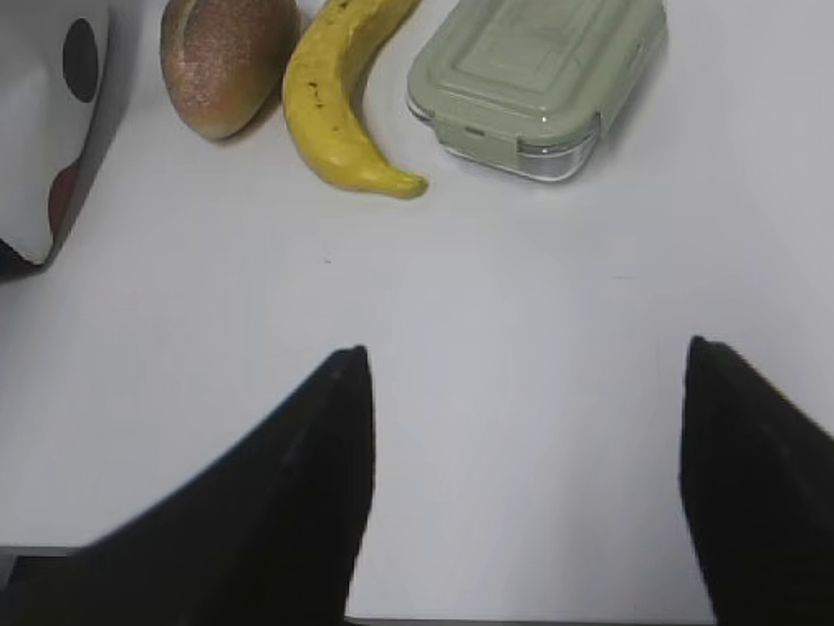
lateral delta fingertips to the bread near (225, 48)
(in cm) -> 15.7 centimetres to the left, more or less.
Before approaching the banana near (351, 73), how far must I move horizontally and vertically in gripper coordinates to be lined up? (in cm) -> Shift 9.5 centimetres to the left and 3.8 centimetres down.
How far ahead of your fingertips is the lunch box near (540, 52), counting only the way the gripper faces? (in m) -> Approx. 0.313 metres.
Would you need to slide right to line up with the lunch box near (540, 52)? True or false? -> True
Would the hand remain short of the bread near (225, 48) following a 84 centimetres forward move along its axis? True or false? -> False
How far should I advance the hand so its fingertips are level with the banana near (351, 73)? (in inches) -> Roughly 14.7 inches ahead of the tips.
